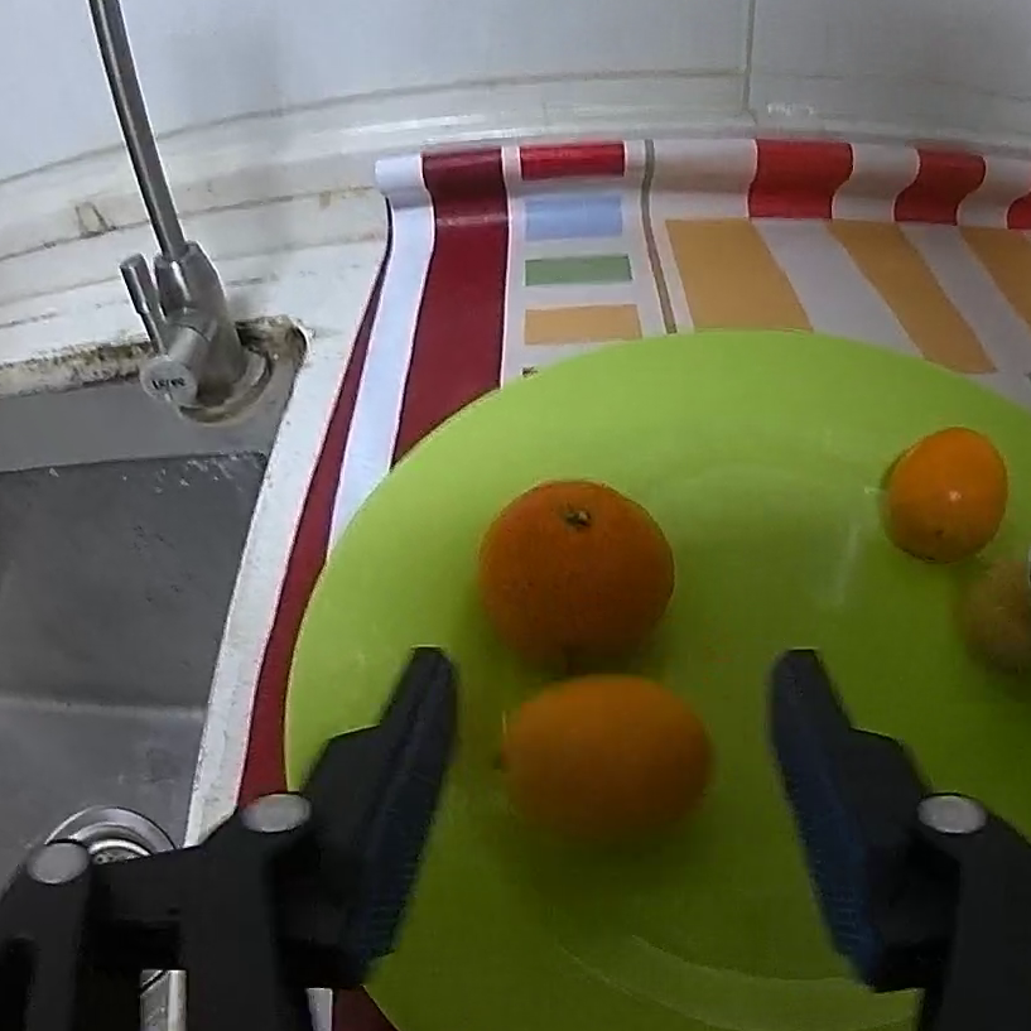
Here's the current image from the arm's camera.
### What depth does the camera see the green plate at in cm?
It's 11.1 cm away.

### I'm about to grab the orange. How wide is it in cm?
I'd say 3.8 cm.

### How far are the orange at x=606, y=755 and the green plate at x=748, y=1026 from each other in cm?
About 5.9 cm apart.

